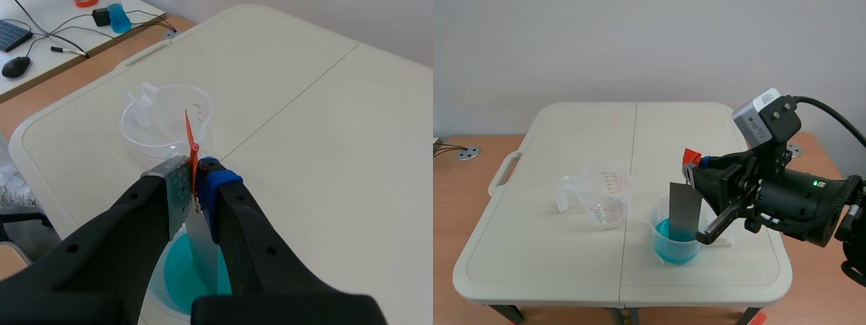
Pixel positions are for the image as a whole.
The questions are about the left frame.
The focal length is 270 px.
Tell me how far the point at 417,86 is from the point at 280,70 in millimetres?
209

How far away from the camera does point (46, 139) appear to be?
37.1 centimetres

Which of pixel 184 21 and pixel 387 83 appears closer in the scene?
pixel 387 83

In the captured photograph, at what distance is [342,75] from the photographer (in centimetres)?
42.0

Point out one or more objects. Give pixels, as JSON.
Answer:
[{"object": "orange handle", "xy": [191, 139]}]

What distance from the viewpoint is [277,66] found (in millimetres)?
442

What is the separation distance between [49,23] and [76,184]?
1.01m

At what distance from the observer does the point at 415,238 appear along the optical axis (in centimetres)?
27.3

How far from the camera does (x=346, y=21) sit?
0.60 m

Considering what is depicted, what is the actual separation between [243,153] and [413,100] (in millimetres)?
270

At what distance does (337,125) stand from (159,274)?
292mm

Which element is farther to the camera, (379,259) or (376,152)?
(376,152)

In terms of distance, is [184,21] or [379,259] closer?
[379,259]

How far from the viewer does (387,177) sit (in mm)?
314

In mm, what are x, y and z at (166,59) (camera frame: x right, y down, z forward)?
(-96, -180, 469)

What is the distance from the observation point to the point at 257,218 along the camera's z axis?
7.8cm

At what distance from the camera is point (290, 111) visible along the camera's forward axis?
381 mm

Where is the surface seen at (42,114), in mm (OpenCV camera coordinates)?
(-272, -72, 401)
